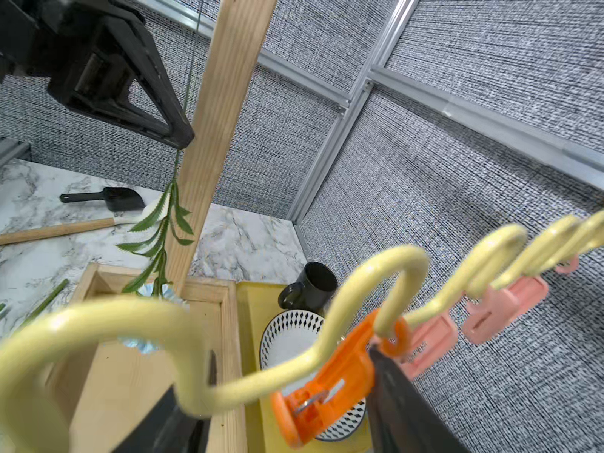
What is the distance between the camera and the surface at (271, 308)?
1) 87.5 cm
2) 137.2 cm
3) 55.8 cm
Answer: 3
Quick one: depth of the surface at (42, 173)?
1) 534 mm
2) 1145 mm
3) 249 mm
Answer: 1
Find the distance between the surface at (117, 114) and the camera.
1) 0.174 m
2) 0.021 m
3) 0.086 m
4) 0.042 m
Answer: 1
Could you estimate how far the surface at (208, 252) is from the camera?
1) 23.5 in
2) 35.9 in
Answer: 1
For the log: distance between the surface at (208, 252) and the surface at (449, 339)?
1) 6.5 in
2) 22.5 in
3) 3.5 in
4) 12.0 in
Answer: 2
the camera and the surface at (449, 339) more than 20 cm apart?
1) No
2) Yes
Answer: 1
